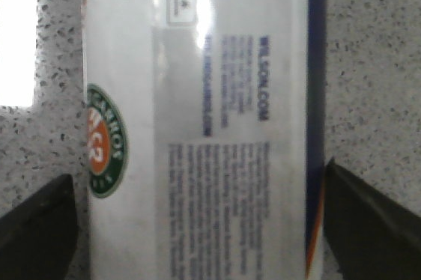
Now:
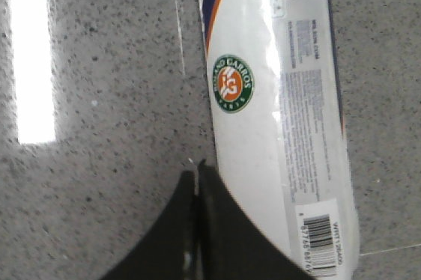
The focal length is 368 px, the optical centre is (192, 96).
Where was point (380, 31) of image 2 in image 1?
[409, 54]
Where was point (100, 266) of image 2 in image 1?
out of view
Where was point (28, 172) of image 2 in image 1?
out of view
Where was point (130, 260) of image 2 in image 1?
on the gripper
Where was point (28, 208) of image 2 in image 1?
out of view
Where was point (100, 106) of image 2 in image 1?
out of view
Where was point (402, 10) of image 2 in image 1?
out of view
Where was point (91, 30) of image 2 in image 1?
out of view
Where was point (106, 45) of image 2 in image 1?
out of view
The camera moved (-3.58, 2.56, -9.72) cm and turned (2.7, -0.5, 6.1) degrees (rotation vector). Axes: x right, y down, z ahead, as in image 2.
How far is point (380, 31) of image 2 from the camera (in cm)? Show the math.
In image 1: (409, 54)
Lens distortion: small
Without the rotation = (409, 54) rotated by (-2.7, 0.5, -6.1) degrees = (407, 48)
Disparity in x = 407 - 380 = 27 px
Pixels from centre = 407 - 192 = 215 px
Depth = (focal length · move right - pixels from centre · move ahead) / disparity = (368 · (-3.58) - 215 · (-9.72)) / 27 = (-1317.44 - (-2089.8)) / 27 = 772.36 / 27 = 28.6 cm
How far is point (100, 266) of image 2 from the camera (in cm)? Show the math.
In image 1: out of view, so can't triangulate
Estimated depth ≈ 23.0 cm
